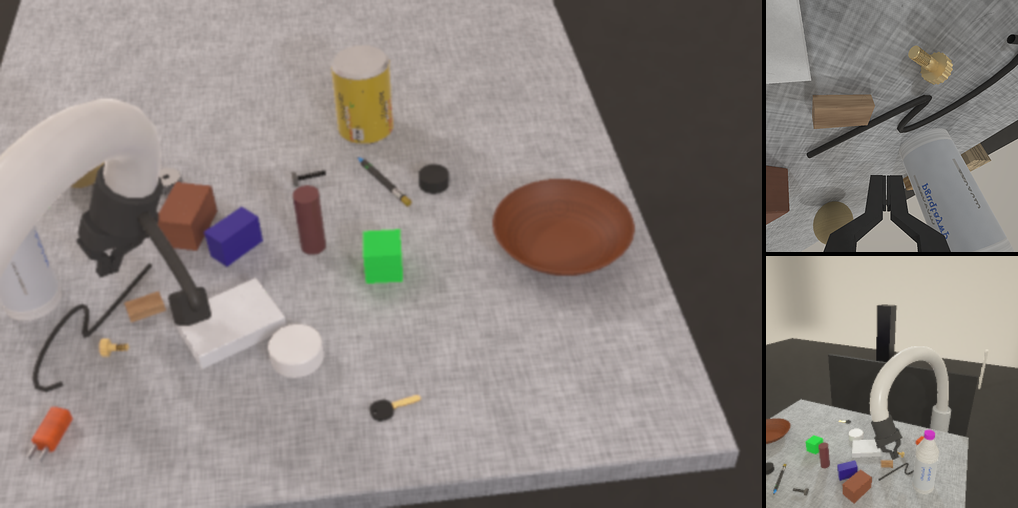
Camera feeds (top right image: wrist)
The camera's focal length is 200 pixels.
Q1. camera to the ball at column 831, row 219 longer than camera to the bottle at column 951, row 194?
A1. Yes.

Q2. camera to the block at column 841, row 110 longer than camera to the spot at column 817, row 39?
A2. Yes.

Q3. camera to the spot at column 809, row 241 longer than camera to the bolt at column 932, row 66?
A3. Yes.

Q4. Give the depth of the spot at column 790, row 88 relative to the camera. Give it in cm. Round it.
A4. Approximately 11 centimetres.

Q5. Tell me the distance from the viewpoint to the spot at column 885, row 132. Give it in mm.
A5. Approximately 196 millimetres.

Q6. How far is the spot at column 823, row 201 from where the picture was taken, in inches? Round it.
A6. Approximately 13 inches.

